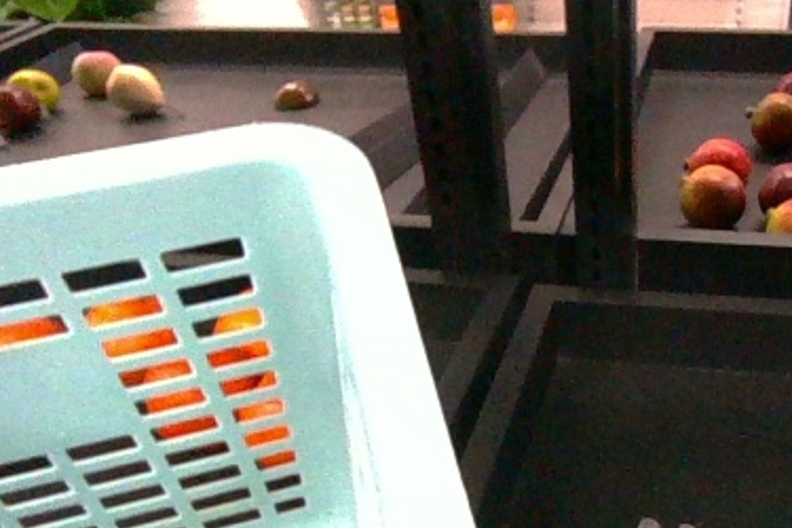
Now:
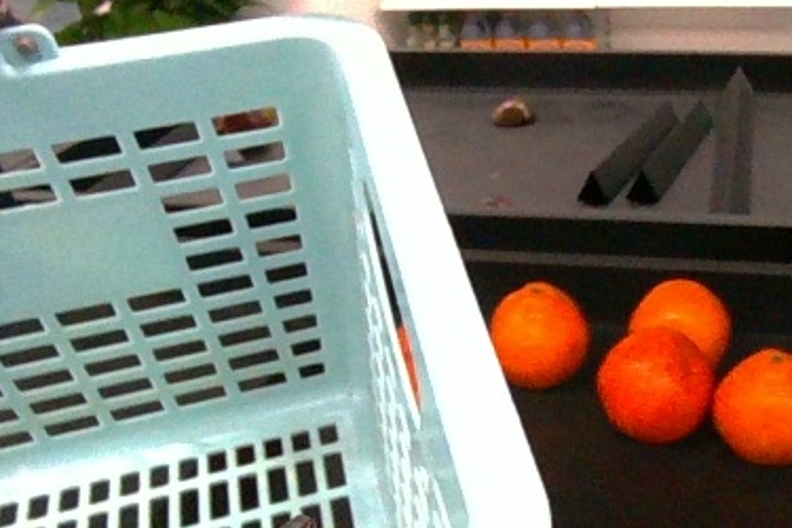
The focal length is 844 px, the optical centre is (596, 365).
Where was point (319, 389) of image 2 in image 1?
[299, 524]
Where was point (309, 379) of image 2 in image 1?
[287, 513]
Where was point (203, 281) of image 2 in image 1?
[158, 425]
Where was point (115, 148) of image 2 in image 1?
[39, 293]
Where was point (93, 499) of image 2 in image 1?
out of view
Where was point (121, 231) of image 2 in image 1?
[54, 381]
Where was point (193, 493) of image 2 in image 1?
out of view
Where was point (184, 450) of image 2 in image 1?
out of view
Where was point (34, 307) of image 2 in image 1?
out of view
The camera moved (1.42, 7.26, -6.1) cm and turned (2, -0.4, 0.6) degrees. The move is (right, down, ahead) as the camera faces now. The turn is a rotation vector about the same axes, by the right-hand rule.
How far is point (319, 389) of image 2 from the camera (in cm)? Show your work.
Match in image 1: (299, 524)
Lens distortion: small
Corrected for the turn = (299, 524) rotated by (-2, 0.4, -0.6) degrees = (305, 557)
Disparity in y = 557 - 389 = 168 px
Pixels from centre = 557 - 365 = 192 px
Depth = (focal length × move down - pixels from centre × move ahead) / disparity = (844 × 7.26 - 192 × (-6.1)) / 168 = (6127.44 - (-1171.2)) / 168 = 7298.64 / 168 = 43.4 cm
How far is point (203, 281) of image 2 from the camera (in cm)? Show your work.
Match in image 1: (158, 425)
Lens distortion: small
Corrected for the turn = (158, 425) rotated by (-2, 0.4, -0.6) degrees = (165, 459)
Disparity in y = 459 - 281 = 178 px
Pixels from centre = 459 - 365 = 94 px
Depth = (focal length × move down - pixels from centre × move ahead) / disparity = (844 × 7.26 - 94 × (-6.1)) / 178 = (6127.44 - (-573.4)) / 178 = 6700.84 / 178 = 37.6 cm
